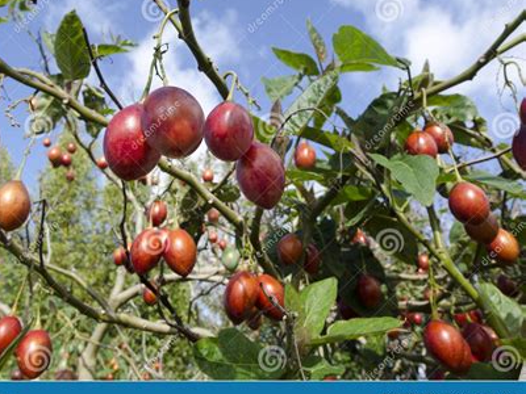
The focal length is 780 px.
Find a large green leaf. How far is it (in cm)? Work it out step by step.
Position in the image: (238, 357)
Edge pixels: (193, 351), (284, 364)
Span in pixels = sqrt((284 - 193)^2 + (364 - 351)^2) = 92 px
Physical span: about 9.0 cm
Depth = focal length * physical span / span in pixels = 780 * 9.0 / 92 = 76.3 cm
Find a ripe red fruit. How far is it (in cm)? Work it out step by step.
Position in the image: (129, 145)
Edge pixels: (124, 108), (133, 179)
Span in pixels = sqrt((133 - 124)^2 + (179 - 108)^2) = 72 px
Physical span: about 6.5 cm
Depth = focal length * physical span / span in pixels = 780 * 6.5 / 72 = 70.4 cm
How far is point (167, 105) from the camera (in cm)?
67.8
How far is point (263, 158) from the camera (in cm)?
75.5
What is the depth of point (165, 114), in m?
0.679
